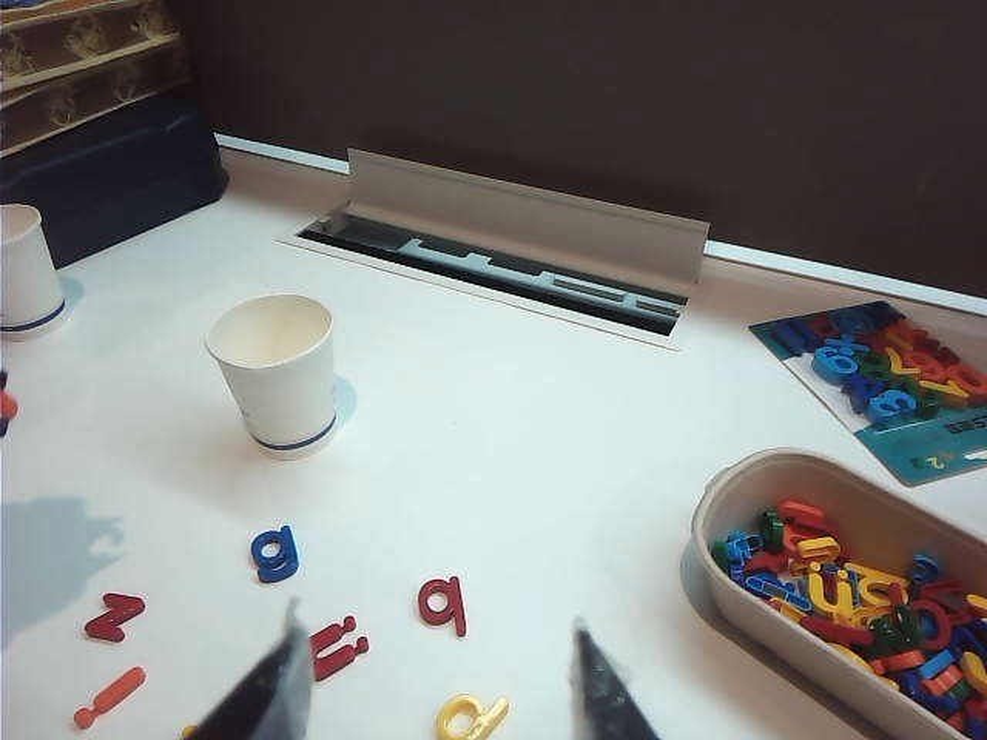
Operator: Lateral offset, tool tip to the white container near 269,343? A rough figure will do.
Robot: The left/right displacement of the white container near 269,343 relative to the tool tip is 15 cm to the left.
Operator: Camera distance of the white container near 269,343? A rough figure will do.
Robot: The white container near 269,343 appears at a camera distance of 45 cm.
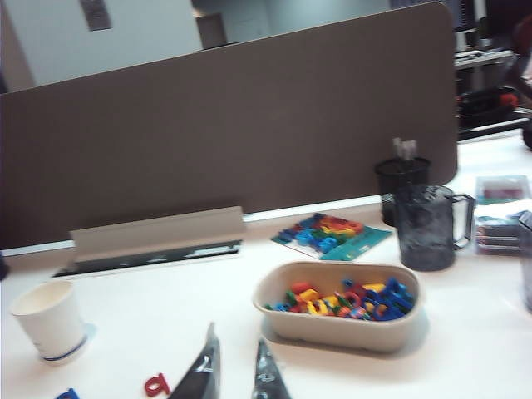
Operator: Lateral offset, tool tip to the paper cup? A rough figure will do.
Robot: The left/right displacement of the paper cup relative to the tool tip is 26 cm to the left.
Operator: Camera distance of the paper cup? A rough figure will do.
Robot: The paper cup appears at a camera distance of 44 cm.
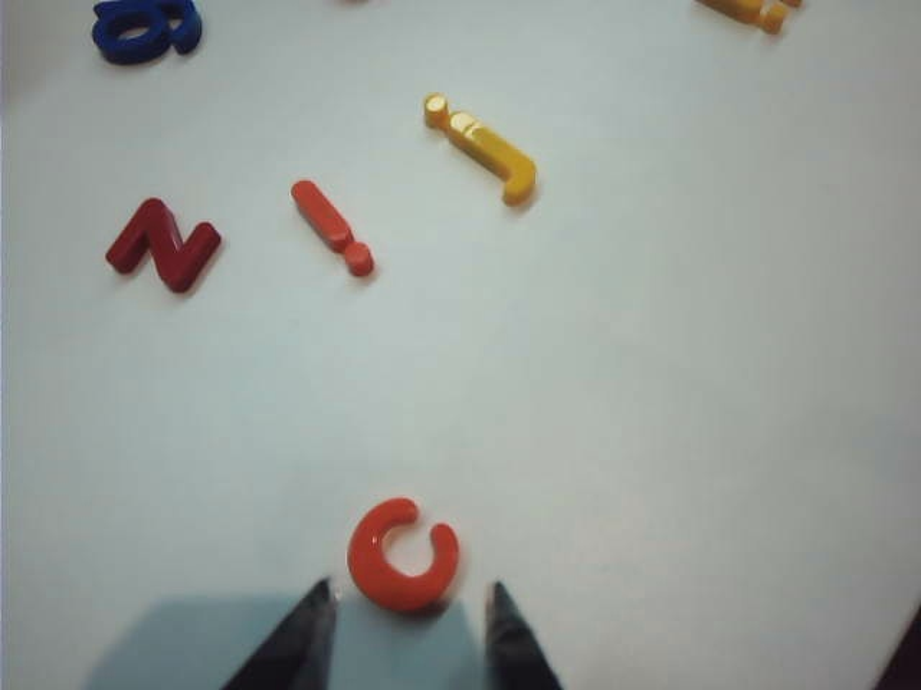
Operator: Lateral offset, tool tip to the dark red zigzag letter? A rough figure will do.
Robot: The left/right displacement of the dark red zigzag letter relative to the tool tip is 8 cm to the left.
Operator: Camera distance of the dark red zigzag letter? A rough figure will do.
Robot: The dark red zigzag letter appears at a camera distance of 17 cm.
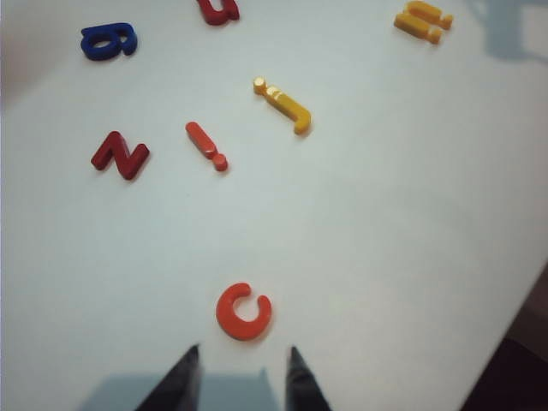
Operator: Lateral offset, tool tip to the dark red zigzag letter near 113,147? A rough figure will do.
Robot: The left/right displacement of the dark red zigzag letter near 113,147 relative to the tool tip is 8 cm to the left.
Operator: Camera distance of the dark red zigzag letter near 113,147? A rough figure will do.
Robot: The dark red zigzag letter near 113,147 appears at a camera distance of 20 cm.
